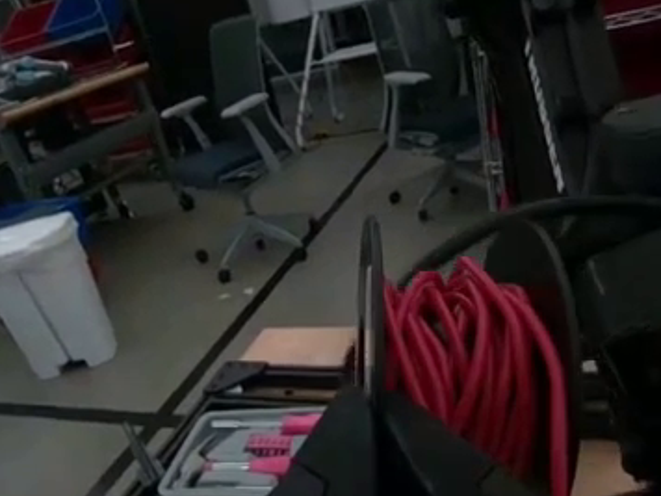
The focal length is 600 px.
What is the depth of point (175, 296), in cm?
304.6
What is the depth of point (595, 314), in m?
0.175
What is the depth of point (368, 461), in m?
0.076
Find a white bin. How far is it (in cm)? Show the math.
Pixel: (56, 292)
Opposite edges: (12, 225), (60, 366)
Span in the image = sqrt((60 - 12)^2 + (366 - 225)^2) = 149 px
Actual span ≈ 62.1 cm
Distance from the camera = focal length * actual span / span in the image = 600 * 62.1 / 149 = 250.1 cm
